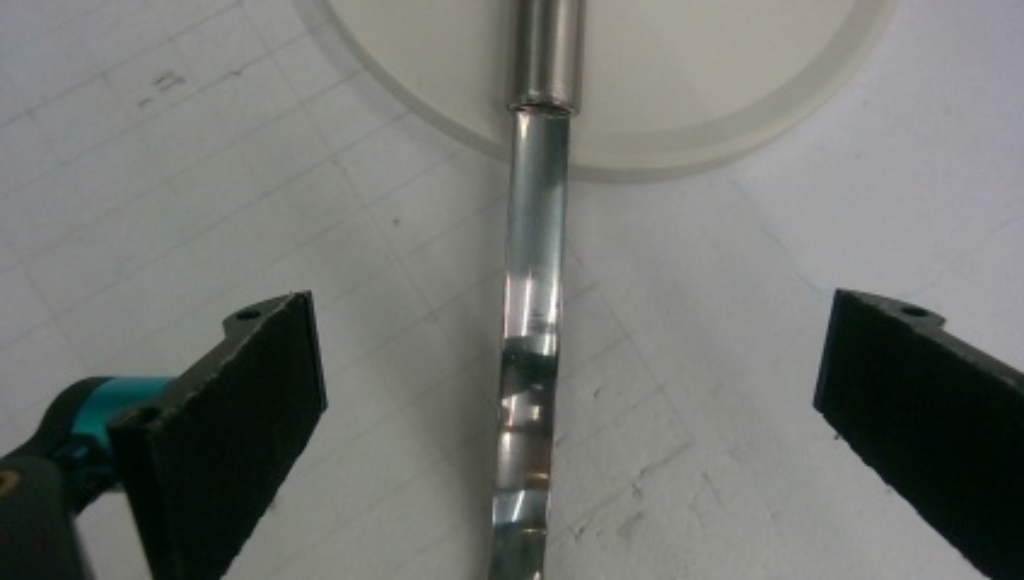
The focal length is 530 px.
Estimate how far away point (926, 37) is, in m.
0.185
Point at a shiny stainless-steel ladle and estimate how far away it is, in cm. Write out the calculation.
Pixel: (559, 42)
Edge pixels: (506, 288), (561, 291)
Size in the image = √((561 - 506)² + (291 - 288)²) = 55 px
Physical size ≈ 1.6 cm
Depth = focal length × physical size / size in the image = 530 × 1.6 / 55 = 15.4 cm
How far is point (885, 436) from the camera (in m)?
0.080
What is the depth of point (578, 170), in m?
0.162
